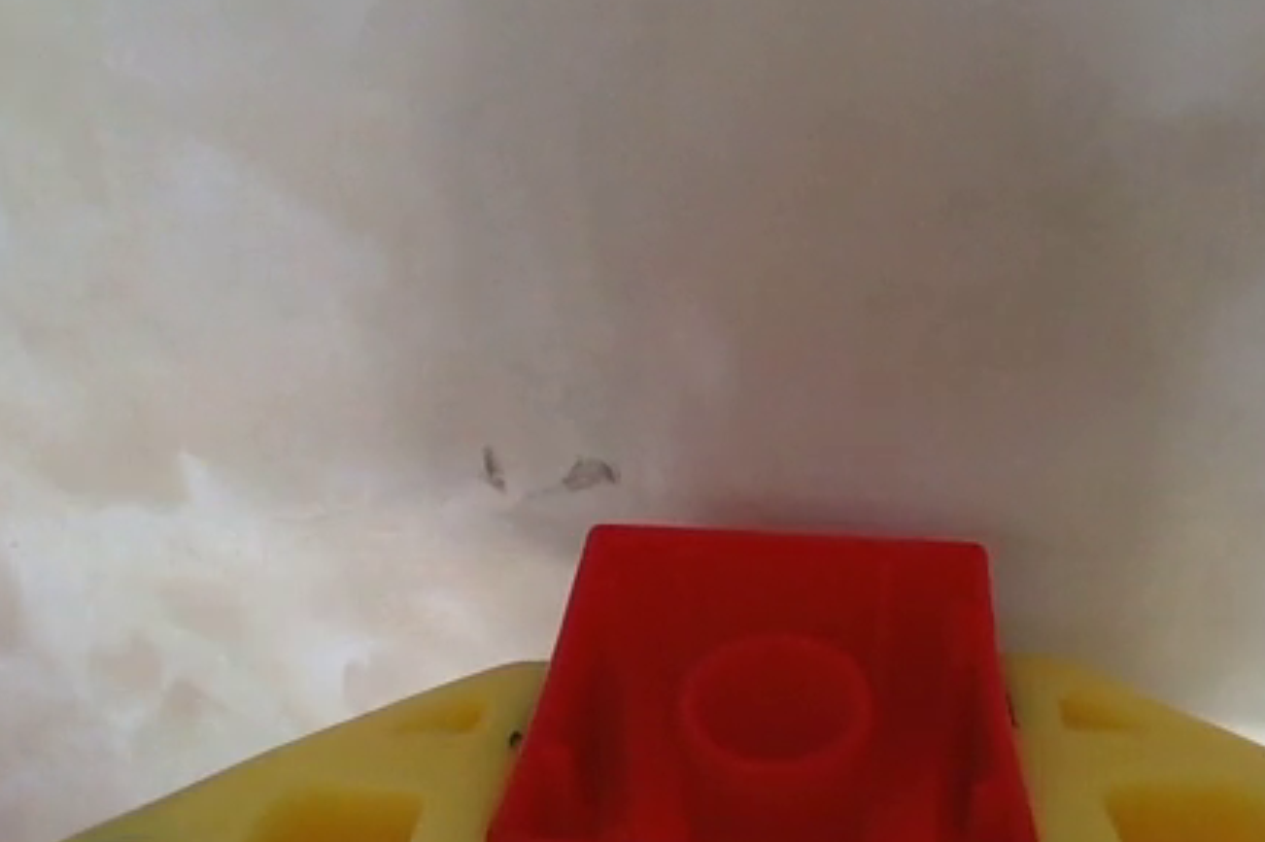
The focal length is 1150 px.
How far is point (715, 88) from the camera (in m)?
0.087
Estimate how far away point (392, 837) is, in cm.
6.8
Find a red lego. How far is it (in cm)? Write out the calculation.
Pixel: (765, 788)
Edges: (520, 753), (1015, 753)
Size in the image = 1015 − 520 = 495 px
Physical size ≈ 3.1 cm
Depth = focal length × physical size ÷ size in the image = 1150 × 3.1 ÷ 495 = 7.2 cm
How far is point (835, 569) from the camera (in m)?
0.086
